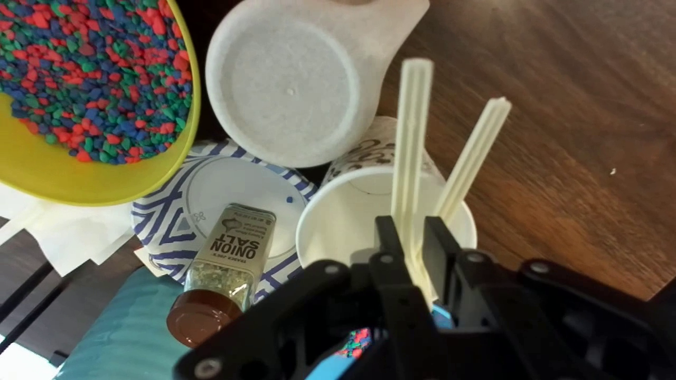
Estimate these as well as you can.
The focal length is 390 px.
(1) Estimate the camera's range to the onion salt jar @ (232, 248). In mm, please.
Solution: 263 millimetres.
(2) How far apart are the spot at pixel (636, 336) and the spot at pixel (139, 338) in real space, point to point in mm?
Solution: 287 millimetres.
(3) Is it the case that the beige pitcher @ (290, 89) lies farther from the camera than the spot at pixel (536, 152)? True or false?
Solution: False.
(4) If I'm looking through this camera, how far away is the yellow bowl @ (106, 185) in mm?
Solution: 246 millimetres.
